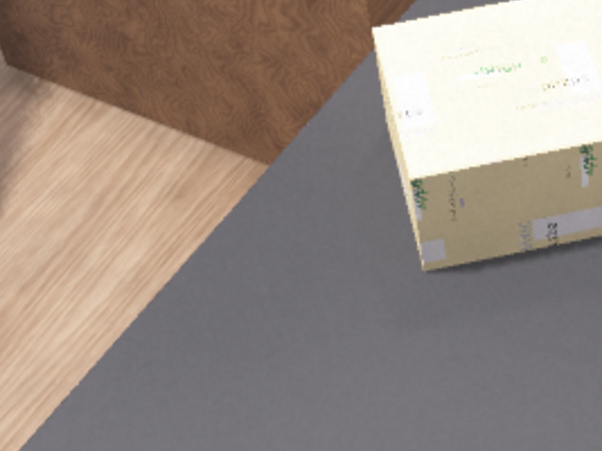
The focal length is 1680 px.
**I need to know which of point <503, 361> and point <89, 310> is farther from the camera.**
point <89, 310>

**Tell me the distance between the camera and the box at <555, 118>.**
55.7 cm

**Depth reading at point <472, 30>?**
59.4 cm

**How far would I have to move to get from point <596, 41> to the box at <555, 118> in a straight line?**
4.0 cm

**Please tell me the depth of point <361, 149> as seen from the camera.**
62.9 cm

